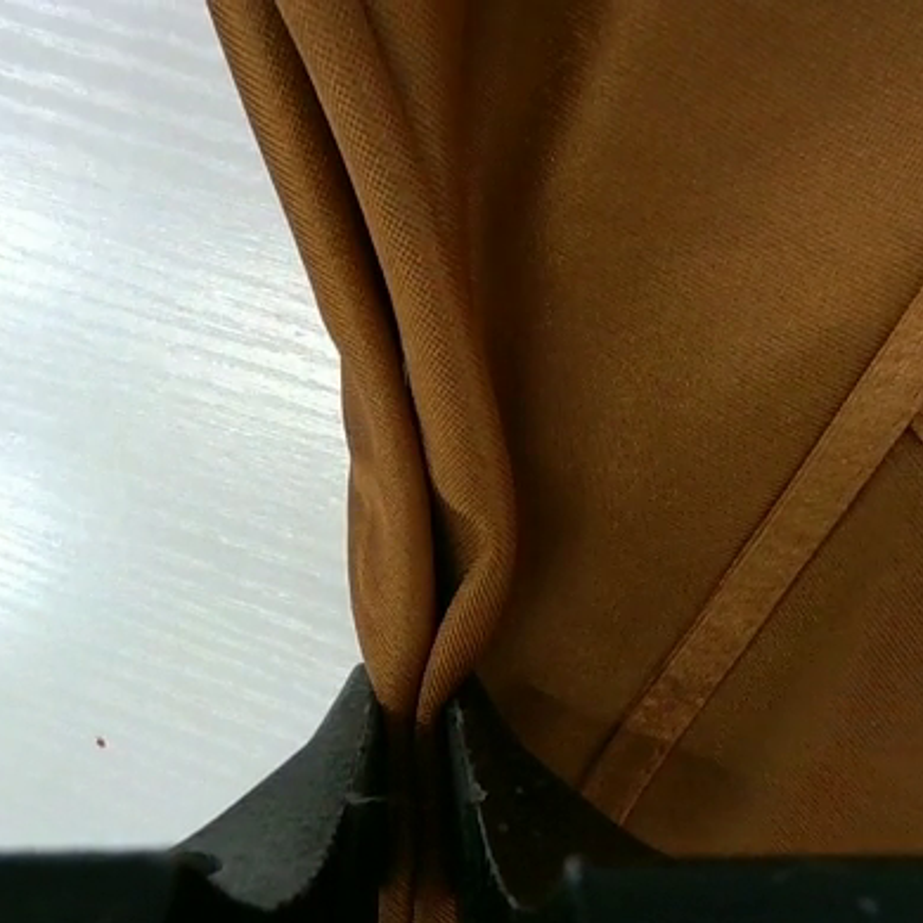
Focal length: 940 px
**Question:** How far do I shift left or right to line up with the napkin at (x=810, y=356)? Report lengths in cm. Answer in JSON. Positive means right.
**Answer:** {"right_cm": 5.2}

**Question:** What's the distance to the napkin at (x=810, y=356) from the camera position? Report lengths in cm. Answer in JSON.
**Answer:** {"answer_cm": 12.0}

